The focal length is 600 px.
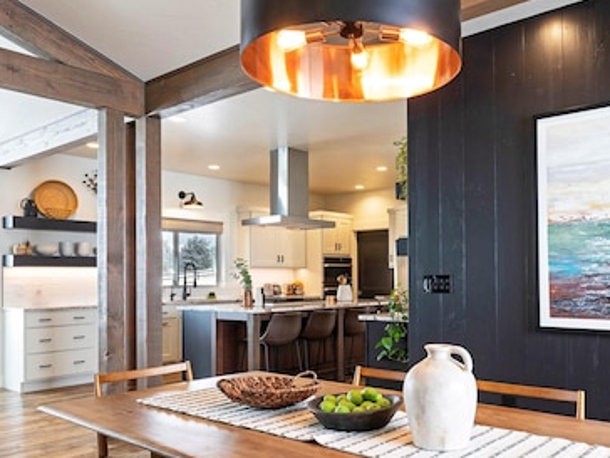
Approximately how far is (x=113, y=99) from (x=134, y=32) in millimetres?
642

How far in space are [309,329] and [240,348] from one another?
2.63ft

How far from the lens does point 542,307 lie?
3029 millimetres

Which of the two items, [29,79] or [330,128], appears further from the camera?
[330,128]

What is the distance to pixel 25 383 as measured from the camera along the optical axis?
6583mm

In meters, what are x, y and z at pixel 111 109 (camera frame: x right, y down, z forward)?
(-1.36, -0.84, 4.54)

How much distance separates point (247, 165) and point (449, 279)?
15.4 feet

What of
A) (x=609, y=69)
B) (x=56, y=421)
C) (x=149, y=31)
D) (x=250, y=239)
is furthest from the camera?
(x=250, y=239)

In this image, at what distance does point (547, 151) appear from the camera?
3057 millimetres

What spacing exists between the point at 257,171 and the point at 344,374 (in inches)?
123

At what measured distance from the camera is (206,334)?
20.1 ft

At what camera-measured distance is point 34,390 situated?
6.67m

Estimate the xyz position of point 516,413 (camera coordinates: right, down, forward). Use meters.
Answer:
(0.71, 0.62, 1.90)

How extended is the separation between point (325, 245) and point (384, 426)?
24.7 feet

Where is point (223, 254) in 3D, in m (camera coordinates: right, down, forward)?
(-1.13, 0.37, 8.66)

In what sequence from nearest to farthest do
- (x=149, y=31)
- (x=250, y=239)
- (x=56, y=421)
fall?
(x=149, y=31) < (x=56, y=421) < (x=250, y=239)

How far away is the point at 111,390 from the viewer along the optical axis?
185 inches

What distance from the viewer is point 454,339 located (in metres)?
3.44

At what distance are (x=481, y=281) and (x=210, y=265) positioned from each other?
18.9ft

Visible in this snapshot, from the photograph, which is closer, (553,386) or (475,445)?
(475,445)

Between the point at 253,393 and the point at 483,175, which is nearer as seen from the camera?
the point at 253,393

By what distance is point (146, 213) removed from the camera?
4.61 metres

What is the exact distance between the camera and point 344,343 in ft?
21.6
